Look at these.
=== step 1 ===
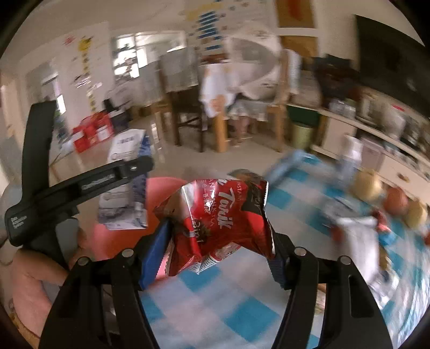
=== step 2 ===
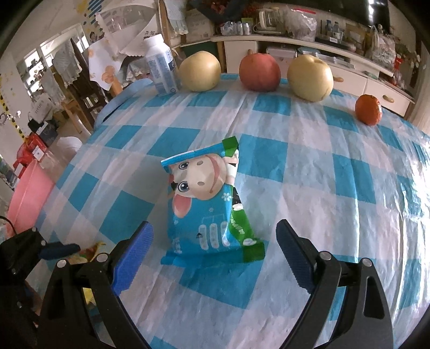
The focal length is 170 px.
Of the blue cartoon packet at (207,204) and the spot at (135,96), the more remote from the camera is the spot at (135,96).
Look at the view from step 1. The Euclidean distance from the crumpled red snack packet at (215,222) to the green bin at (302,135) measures 148.8 centimetres.
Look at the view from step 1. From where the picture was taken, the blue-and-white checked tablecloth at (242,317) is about 15.9 centimetres away.
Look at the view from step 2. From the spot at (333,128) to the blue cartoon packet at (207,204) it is 19.7 centimetres.
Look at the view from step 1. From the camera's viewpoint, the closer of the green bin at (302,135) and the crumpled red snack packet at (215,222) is the crumpled red snack packet.
